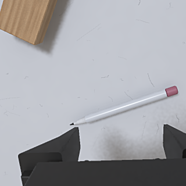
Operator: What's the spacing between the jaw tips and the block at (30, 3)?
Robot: Roughly 125 millimeters.
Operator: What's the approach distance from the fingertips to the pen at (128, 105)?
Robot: About 67 millimeters, forward only.
